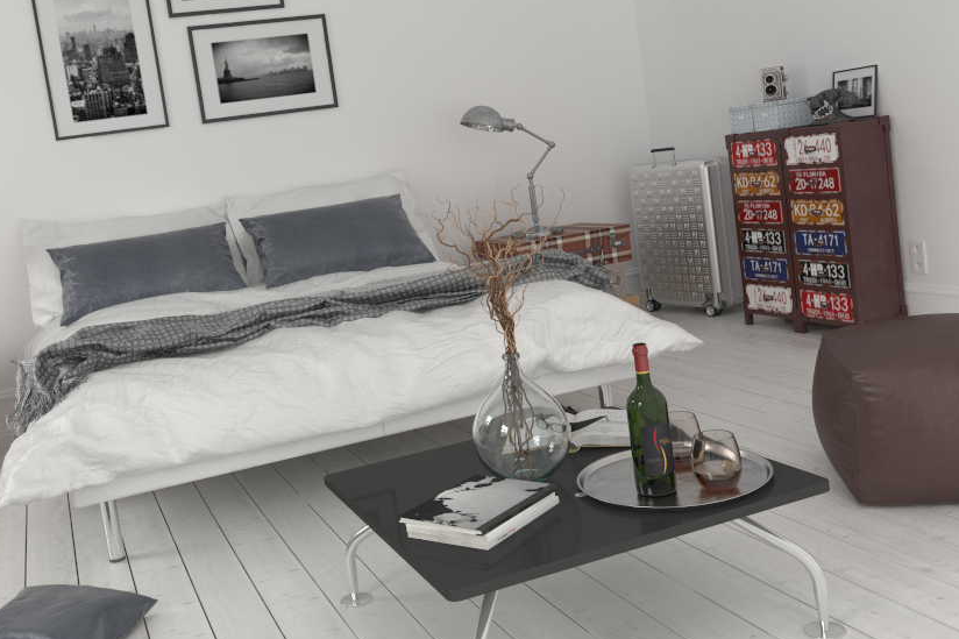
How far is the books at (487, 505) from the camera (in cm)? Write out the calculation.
Edge pixels: (400, 520), (554, 486)
Actual size: about 31.6 cm
Size in the image = sqrt((554 - 400)^2 + (520 - 486)^2) = 158 px
Focal length: about 1030 px
Depth = focal length * actual size / size in the image = 1030 * 31.6 / 158 = 206.0 cm
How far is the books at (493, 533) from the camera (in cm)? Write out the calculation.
Edge pixels: (405, 532), (558, 502)
Actual size: about 31.0 cm
Size in the image = sqrt((558 - 405)^2 + (532 - 502)^2) = 156 px
Depth = focal length * actual size / size in the image = 1030 * 31.0 / 156 = 204.7 cm
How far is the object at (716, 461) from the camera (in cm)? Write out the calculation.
Edge pixels: (716, 429), (716, 492)
Actual size: about 12.5 cm
Size in the image = 492 - 429 = 63 px
Depth = focal length * actual size / size in the image = 1030 * 12.5 / 63 = 204.4 cm
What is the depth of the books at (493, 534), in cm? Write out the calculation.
Edge pixels: (406, 532), (559, 501)
Actual size: about 31.2 cm
Size in the image = sqrt((559 - 406)^2 + (532 - 501)^2) = 156 px
Depth = focal length * actual size / size in the image = 1030 * 31.2 / 156 = 206.0 cm
